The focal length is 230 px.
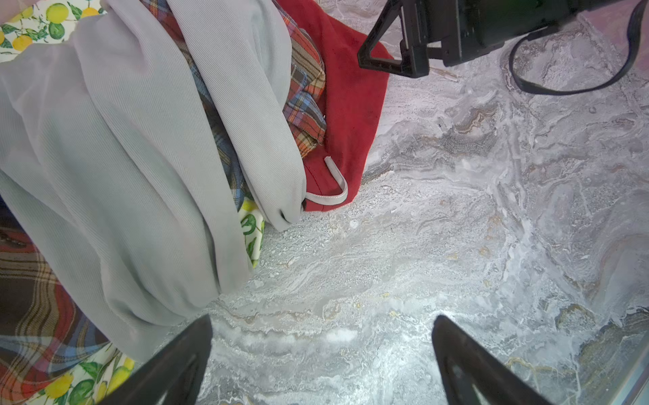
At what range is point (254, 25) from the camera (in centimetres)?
18.5

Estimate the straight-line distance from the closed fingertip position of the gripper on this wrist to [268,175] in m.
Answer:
0.129

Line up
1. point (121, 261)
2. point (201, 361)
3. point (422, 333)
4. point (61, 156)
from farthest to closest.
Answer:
1. point (422, 333)
2. point (121, 261)
3. point (61, 156)
4. point (201, 361)

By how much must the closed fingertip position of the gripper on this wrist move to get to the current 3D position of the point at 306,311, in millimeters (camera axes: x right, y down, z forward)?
(-17, 63, 152)

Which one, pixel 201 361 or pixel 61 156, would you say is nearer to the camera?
pixel 201 361

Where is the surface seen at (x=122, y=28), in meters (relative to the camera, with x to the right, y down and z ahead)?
(-0.138, -0.110, 0.157)

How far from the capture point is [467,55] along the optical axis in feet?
0.562

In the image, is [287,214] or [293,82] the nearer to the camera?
[287,214]

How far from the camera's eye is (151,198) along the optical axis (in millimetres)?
165

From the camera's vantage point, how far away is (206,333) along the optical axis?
91 mm

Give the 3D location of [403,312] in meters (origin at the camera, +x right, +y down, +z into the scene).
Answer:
(0.091, 0.119, 0.255)

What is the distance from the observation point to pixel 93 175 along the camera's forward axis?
5.70 inches

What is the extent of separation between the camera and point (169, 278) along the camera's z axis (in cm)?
16.9

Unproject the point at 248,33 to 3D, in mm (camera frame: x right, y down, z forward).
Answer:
(-57, -120, 176)

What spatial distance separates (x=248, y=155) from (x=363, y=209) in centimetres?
15.4

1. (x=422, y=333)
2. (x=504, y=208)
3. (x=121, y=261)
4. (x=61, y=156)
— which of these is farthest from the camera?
(x=504, y=208)

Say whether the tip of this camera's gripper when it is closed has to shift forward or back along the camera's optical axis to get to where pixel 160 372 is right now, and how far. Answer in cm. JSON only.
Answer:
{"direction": "back", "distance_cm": 2.9}

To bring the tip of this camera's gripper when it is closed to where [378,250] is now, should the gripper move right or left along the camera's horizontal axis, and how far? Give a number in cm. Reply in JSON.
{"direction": "right", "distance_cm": 6.7}

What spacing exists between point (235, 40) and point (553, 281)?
42.3cm

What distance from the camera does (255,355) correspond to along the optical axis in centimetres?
23.1

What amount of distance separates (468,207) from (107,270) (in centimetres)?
36.4

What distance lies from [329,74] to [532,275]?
340 millimetres

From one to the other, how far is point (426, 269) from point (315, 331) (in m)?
0.144

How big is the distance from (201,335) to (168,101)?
14.1 centimetres

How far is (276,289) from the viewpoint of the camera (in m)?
0.249

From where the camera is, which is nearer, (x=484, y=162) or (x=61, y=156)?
(x=61, y=156)

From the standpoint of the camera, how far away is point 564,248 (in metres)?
0.294
